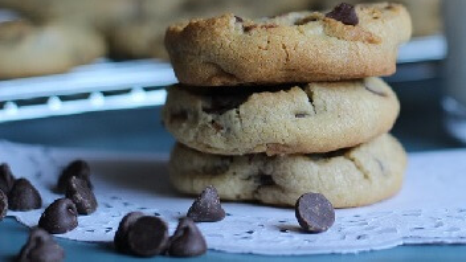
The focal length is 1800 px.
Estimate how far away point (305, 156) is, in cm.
45.5
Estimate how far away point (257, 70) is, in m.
0.444
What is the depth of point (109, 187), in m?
0.476
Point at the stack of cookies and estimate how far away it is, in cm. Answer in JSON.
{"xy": [286, 106], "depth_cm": 44.7}
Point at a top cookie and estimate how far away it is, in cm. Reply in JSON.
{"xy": [289, 45], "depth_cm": 44.3}
